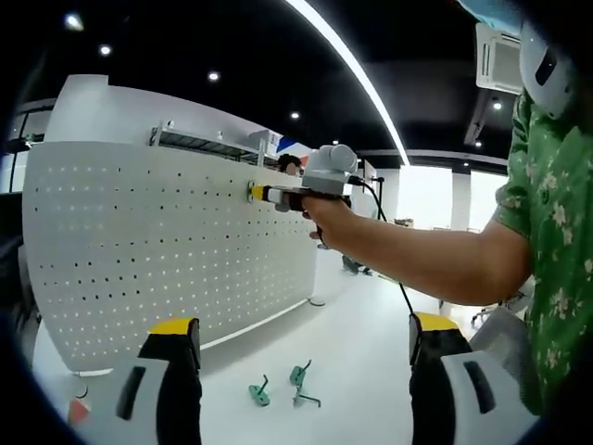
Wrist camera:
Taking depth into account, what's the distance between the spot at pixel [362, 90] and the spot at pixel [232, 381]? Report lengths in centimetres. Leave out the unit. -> 337.5
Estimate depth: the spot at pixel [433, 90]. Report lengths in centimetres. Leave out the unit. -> 185.6
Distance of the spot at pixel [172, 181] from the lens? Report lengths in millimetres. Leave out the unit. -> 249
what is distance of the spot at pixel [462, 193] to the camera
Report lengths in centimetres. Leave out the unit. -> 421.5
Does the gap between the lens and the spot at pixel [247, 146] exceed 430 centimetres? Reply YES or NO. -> NO
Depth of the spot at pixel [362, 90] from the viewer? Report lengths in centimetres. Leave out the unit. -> 238.7
